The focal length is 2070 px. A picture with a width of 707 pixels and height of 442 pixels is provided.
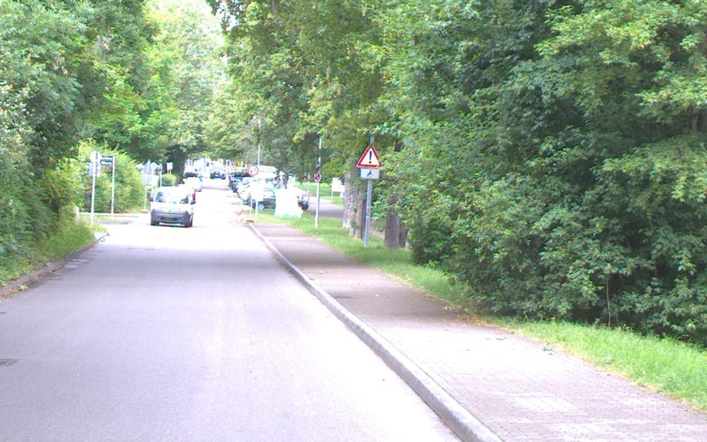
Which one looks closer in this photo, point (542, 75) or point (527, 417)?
point (527, 417)

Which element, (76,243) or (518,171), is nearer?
(518,171)

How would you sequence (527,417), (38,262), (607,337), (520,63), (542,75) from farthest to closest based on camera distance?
(38,262) > (520,63) > (542,75) > (607,337) > (527,417)

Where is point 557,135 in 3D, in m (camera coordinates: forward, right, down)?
(28.14, 2.78, -1.14)

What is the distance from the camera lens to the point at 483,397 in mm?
17114

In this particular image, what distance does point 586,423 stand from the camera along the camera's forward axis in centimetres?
1504

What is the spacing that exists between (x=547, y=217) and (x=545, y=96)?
1.71m

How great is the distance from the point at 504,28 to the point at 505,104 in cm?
147

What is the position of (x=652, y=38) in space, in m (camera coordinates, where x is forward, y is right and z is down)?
(24.80, 3.58, -2.17)

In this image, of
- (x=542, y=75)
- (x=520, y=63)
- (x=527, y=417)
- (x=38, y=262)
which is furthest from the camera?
(x=38, y=262)

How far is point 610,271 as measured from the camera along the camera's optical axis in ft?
90.2

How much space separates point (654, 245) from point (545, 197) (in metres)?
1.65

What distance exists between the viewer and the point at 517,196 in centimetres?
2811

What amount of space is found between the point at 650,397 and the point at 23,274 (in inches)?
876

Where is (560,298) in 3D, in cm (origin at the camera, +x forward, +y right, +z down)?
(2838, 285, 106)

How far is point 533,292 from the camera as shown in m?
28.7

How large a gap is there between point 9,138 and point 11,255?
6.83 m

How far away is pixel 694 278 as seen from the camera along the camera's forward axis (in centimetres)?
2831

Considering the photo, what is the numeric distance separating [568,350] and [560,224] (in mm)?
4943

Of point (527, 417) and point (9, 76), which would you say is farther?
point (9, 76)

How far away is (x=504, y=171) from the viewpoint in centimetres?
2969

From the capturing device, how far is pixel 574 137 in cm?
2821

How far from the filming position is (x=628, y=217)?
2799 cm
